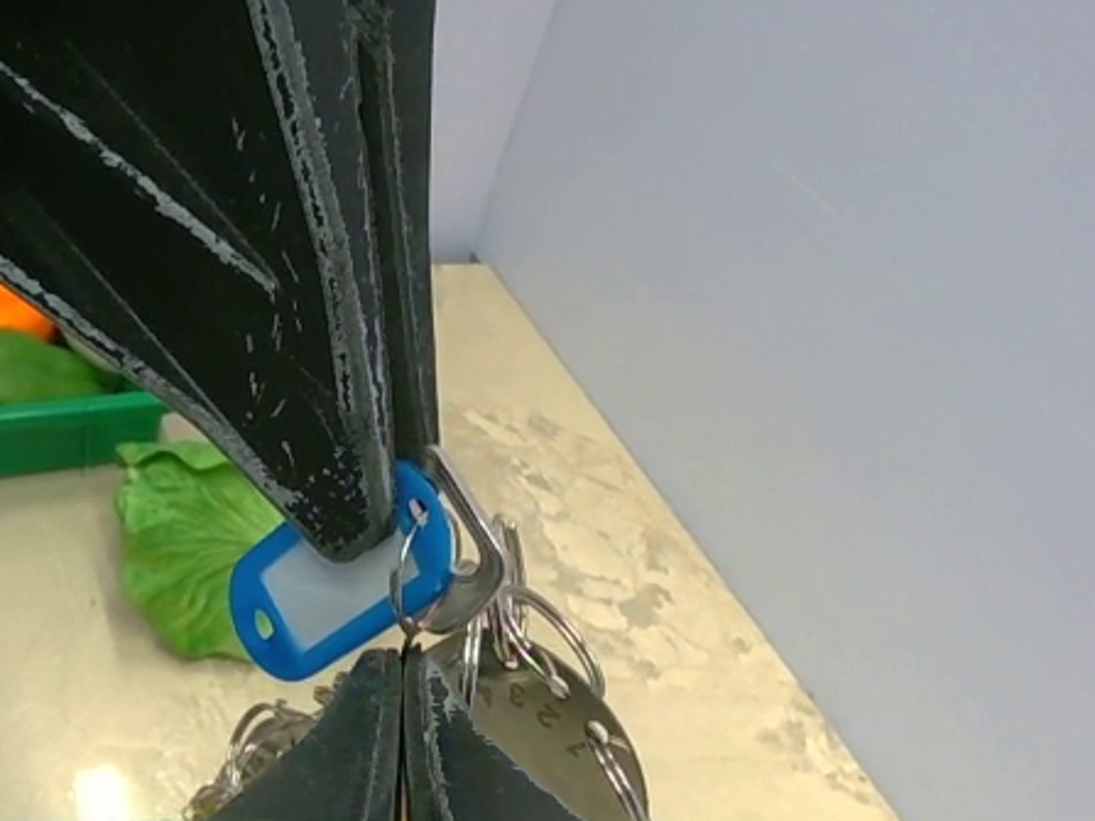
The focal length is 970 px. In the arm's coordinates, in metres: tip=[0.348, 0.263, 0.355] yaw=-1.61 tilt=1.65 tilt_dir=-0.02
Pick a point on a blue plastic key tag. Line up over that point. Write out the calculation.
Blue plastic key tag: pixel (307, 611)
Where the gripper would land: (402, 669)
Gap right in the picture ≈ -0.016 m
Gap up in the picture ≈ 0.003 m
Picture right, in the arm's axes = (cos(yaw), sin(yaw)) = (cos(-1.61), sin(-1.61)) = (-0.039, -0.999)
Picture up, in the arm's axes = (-sin(yaw), cos(yaw)) = (0.999, -0.039)
Move = gap right × picture right + gap up × picture up = -0.016 × (-0.039, -0.999) + 0.003 × (0.999, -0.039) = (0.004, 0.016) m
Target = tip + move = (0.348, 0.263) + (0.004, 0.016) = (0.352, 0.279) m
Distance to move = √(0.004² + 0.016²) = 0.016 m
Lined up before moving (within 0.02 m)? 0.016 < 0.02, so yes
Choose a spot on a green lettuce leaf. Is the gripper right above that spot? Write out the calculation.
Green lettuce leaf: pixel (192, 513)
Where the gripper would land: (402, 669)
Gap right in the picture ≈ -0.056 m
Gap up in the picture ≈ 0.279 m
Picture right, in the arm's axes = (cos(yaw), sin(yaw)) = (cos(-1.61), sin(-1.61)) = (-0.039, -0.999)
Picture up, in the arm's axes = (-sin(yaw), cos(yaw)) = (0.999, -0.039)
Move = gap right × picture right + gap up × picture up = -0.056 × (-0.039, -0.999) + 0.279 × (0.999, -0.039) = (0.281, 0.045) m
Target = tip + move = (0.348, 0.263) + (0.281, 0.045) = (0.629, 0.308) m
Distance to move = √(0.281² + 0.045²) = 0.285 m
Lined up (within 0.02 m)? 0.285 ≥ 0.02, so no
